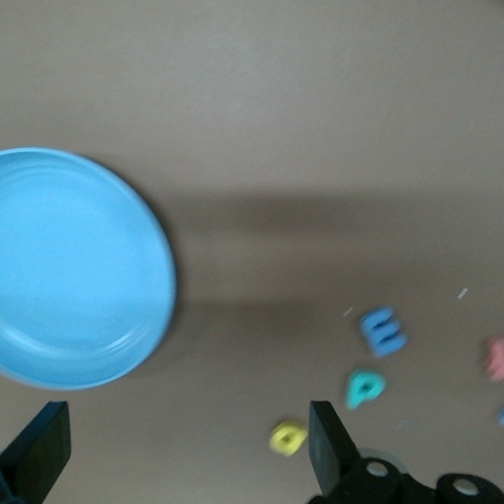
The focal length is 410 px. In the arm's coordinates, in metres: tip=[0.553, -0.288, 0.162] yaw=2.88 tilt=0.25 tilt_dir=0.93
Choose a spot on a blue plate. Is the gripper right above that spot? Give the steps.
Blue plate: at (48, 272)
Going straight down, the gripper lands at: (223, 266)
Error right in the picture ≈ -0.144 m
Error up in the picture ≈ -0.004 m
Picture right, in the arm's axes = (cos(yaw), sin(yaw)) = (cos(2.88), sin(2.88)) = (-0.966, 0.259)
Picture up, in the arm's axes = (-sin(yaw), cos(yaw)) = (-0.259, -0.966)
Move = error right × picture right + error up × picture up = -0.144 × (-0.966, 0.259) + (-0.004) × (-0.259, -0.966) = (0.140, -0.033) m
Target = tip + move = (0.553, -0.288) + (0.140, -0.033) = (0.693, -0.321) m
Length of the move = √(0.140² + (-0.033)²) = 0.144 m
Lined up (within 0.02 m)? 0.144 ≥ 0.02, so no
